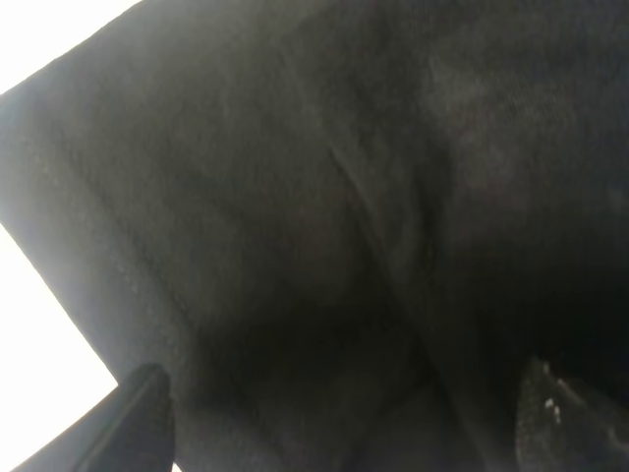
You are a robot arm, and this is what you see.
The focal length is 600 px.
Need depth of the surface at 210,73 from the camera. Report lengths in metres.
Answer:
0.120
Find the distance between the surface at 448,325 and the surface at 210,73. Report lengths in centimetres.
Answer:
7.0
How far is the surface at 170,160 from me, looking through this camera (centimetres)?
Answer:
12.1
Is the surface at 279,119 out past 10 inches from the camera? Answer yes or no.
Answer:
no
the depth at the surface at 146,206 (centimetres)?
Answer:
12.1
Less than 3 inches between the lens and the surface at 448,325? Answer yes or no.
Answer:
no
